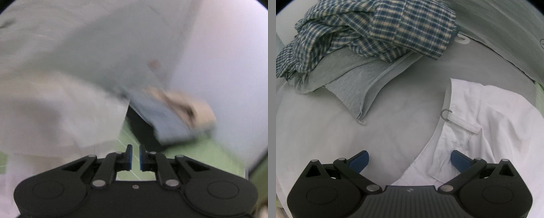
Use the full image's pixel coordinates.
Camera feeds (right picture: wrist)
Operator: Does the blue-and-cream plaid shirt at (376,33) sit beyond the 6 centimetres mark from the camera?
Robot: yes
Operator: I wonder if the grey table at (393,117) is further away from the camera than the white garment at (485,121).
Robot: yes
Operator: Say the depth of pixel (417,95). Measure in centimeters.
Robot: 19.0 centimetres
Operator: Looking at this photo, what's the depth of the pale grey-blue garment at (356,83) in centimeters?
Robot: 16.5 centimetres
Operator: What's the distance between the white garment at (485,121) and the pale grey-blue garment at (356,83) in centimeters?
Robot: 18.4 centimetres
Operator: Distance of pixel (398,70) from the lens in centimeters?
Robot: 17.9 centimetres
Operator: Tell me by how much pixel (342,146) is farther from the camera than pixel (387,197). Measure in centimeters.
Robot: 11.1 centimetres
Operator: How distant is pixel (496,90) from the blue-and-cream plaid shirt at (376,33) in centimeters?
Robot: 18.3 centimetres
